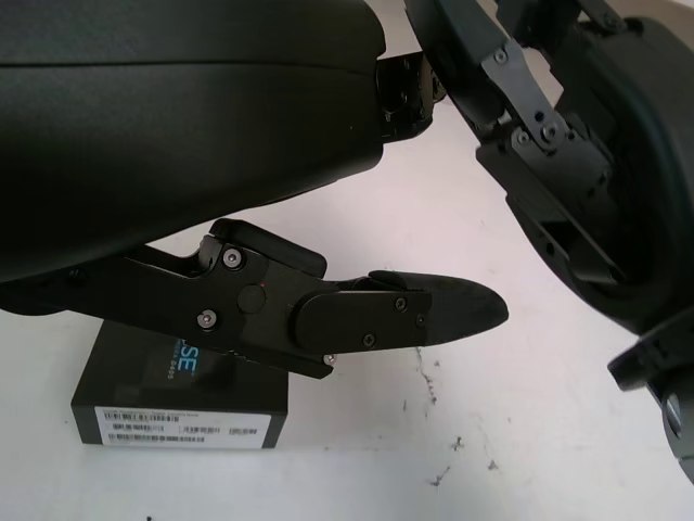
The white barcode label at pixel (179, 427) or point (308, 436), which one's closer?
white barcode label at pixel (179, 427)
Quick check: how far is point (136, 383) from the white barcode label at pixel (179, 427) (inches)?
1.1
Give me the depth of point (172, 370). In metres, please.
0.191
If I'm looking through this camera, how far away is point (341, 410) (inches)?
9.8
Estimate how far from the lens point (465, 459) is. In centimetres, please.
25.0
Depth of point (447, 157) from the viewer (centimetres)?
53.3
